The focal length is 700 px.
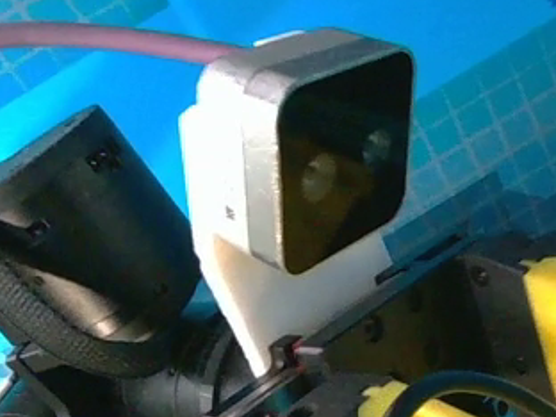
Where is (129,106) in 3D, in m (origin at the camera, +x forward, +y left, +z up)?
(0.665, 0.133, 0.091)

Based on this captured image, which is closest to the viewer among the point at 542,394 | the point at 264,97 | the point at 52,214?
the point at 264,97

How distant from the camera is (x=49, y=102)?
2.151 ft

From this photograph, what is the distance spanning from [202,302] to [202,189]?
72mm

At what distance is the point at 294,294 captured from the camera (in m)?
0.180

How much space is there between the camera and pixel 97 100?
66.0cm

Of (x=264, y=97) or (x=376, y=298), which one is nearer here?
(x=264, y=97)

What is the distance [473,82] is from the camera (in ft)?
2.292

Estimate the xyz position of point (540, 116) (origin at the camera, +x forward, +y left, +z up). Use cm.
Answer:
(71.9, -27.6, 9.7)

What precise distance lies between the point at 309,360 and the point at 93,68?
1.775ft

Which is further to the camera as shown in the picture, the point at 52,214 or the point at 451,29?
the point at 451,29

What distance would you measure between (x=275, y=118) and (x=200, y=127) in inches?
1.02

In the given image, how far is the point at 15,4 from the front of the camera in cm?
62.8

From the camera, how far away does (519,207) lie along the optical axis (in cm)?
74.6

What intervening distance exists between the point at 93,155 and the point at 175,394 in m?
0.074

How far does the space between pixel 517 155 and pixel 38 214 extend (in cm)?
62.5

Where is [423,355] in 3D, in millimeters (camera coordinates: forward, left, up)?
(173, -37, -38)

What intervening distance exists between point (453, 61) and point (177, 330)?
1.787 ft

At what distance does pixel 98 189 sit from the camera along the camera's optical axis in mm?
200

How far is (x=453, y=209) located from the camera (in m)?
0.735

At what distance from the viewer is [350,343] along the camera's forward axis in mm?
160

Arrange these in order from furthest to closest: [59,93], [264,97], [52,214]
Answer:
[59,93], [52,214], [264,97]

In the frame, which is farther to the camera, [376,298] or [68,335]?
[68,335]
